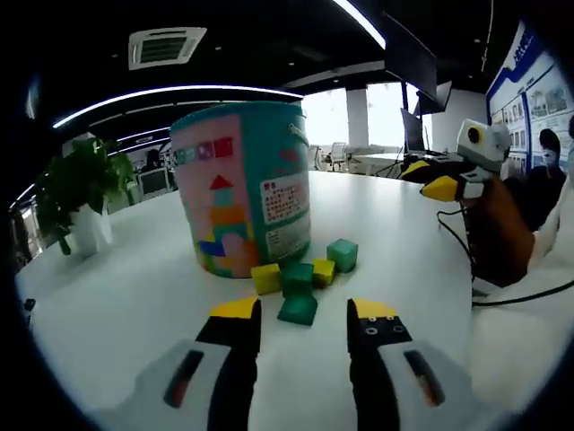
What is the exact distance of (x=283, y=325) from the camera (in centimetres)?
15.8

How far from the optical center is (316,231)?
1.121ft

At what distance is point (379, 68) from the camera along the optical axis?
294.2 centimetres

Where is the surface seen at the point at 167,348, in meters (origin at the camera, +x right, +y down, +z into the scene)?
(-0.127, 0.125, 0.114)

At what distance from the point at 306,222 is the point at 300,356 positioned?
171mm

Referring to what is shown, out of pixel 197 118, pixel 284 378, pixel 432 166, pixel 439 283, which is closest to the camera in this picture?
pixel 284 378

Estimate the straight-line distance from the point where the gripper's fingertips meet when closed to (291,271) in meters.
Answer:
0.064

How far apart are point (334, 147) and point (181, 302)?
469.4cm

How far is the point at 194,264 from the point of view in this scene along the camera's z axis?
254 mm

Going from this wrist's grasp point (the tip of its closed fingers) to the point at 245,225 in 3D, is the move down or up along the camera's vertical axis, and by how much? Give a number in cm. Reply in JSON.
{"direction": "up", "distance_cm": 4.3}

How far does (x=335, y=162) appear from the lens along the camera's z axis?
4.409 m

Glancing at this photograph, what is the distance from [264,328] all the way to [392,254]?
0.661ft

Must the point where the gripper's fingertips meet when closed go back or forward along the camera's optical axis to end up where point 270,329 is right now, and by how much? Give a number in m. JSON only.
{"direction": "forward", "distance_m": 0.028}

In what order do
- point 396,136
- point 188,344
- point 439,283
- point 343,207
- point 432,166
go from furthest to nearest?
point 396,136
point 343,207
point 432,166
point 439,283
point 188,344

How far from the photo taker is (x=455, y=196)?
0.167 m

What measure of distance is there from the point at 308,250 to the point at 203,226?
0.510 feet

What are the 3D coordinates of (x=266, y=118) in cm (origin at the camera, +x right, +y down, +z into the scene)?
(-3.3, -10.1, 17.0)

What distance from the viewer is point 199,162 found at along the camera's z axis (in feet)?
0.560

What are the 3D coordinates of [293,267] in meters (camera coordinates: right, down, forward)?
(-0.006, 0.051, 0.195)

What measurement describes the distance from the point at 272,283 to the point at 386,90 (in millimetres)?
5264

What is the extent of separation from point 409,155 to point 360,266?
2.614 ft

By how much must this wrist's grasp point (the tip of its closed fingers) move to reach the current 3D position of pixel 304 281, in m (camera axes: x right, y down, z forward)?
(0.007, 0.010, 0.051)

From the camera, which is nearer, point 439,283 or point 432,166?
point 439,283

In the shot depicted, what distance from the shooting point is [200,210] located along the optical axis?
19.3 centimetres

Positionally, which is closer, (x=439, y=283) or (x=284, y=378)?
(x=284, y=378)

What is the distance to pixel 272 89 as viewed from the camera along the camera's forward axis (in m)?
4.299

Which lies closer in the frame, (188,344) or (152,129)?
(188,344)
